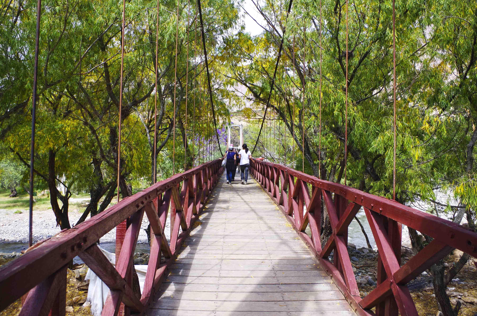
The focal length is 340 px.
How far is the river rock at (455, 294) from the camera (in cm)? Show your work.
Edge pixels: (446, 294), (462, 294)
Real span: about 36.0 cm
Span in pixels = 462 - 446 = 16 px
Distance = focal length * real span / span in pixels = 340 * 36.0 / 16 = 765.0 cm
